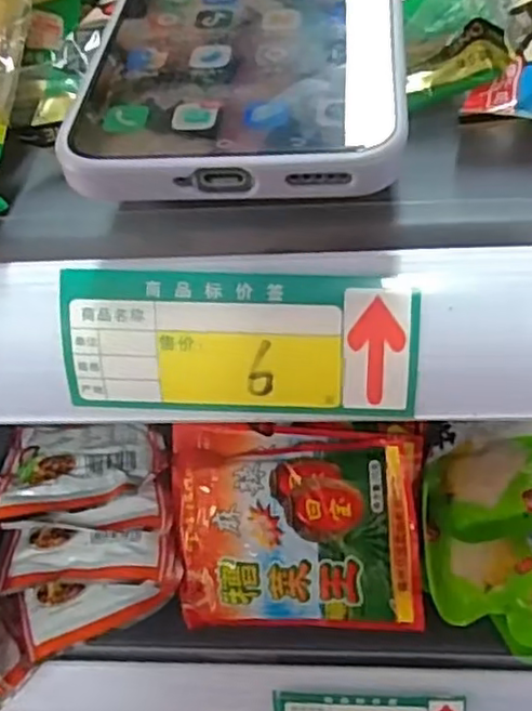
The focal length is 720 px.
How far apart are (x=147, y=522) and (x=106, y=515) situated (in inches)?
0.85

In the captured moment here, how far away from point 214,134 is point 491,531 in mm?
272

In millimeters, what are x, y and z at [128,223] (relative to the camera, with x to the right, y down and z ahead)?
(-37, -36, 195)

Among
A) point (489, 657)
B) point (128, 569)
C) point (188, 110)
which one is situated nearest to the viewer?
point (188, 110)

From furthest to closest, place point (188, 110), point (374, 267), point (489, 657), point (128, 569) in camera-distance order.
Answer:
1. point (128, 569)
2. point (489, 657)
3. point (374, 267)
4. point (188, 110)

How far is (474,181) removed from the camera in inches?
7.53

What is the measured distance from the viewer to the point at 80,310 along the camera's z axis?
7.30 inches

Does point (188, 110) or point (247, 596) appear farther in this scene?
point (247, 596)

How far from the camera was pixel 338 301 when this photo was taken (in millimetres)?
175

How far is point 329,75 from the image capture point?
159mm

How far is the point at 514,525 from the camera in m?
0.353

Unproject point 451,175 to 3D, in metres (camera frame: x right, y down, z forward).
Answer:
(0.051, -0.049, 0.193)

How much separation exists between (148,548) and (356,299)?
263 mm

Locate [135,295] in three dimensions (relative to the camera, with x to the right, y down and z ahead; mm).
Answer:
(-33, -15, 183)

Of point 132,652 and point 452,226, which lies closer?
point 452,226

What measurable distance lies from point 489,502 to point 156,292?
0.246 meters

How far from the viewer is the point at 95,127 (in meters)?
0.156

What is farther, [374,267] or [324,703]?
[324,703]

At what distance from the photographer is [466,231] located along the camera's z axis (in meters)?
0.185

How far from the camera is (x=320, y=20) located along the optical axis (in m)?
0.172

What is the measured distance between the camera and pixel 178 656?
382 mm

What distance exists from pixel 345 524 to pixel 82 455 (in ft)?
0.471

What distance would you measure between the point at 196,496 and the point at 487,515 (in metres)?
0.150
